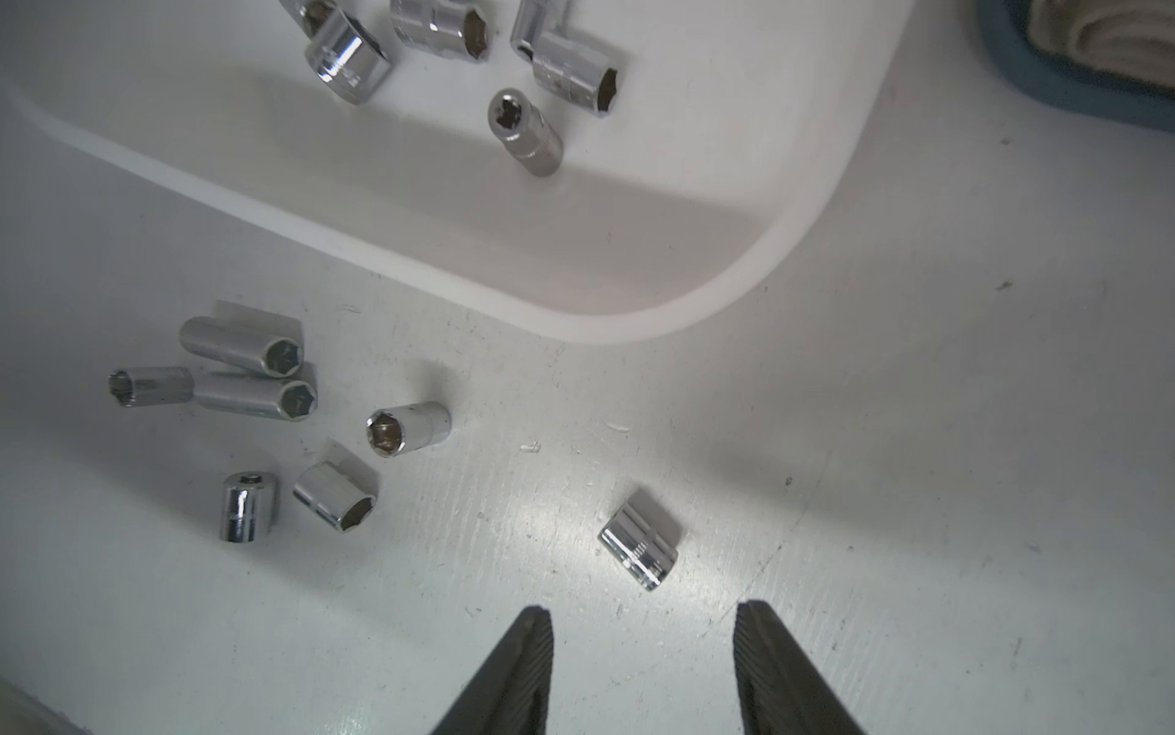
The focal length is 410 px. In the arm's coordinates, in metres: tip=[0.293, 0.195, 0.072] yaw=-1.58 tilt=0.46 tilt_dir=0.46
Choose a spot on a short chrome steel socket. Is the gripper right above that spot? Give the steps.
Short chrome steel socket: at (638, 549)
Where the gripper would land: (654, 519)
Gap right in the image ≈ -0.006 m
Gap up in the image ≈ -0.010 m
Image right, in the arm's axes = (cos(yaw), sin(yaw)) = (cos(-1.58), sin(-1.58)) = (-0.009, -1.000)
Image up, in the arm's axes = (-sin(yaw), cos(yaw)) = (1.000, -0.009)
Move = gap right × image right + gap up × image up = -0.006 × (-0.009, -1.000) + (-0.010) × (1.000, -0.009) = (-0.010, 0.006) m
Goal = tip + move = (0.293, 0.195) + (-0.010, 0.006) = (0.283, 0.201) m
Length of the move = √((-0.010)² + 0.006²) = 0.012 m
Lined up (within 0.02 m)? 0.012 < 0.02, so yes
